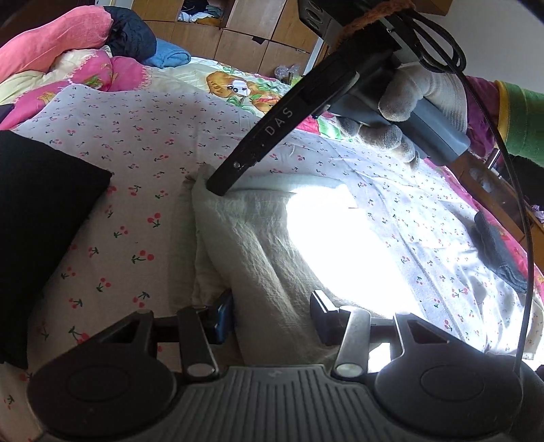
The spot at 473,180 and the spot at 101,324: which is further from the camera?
The spot at 473,180 sits farther back.
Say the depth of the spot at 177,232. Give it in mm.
Roughly 215 mm from the viewpoint.
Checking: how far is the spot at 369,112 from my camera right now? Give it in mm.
Looks like 164 mm.
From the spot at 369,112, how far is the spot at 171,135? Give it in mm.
It's about 279 mm.
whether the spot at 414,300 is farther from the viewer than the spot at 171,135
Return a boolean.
false
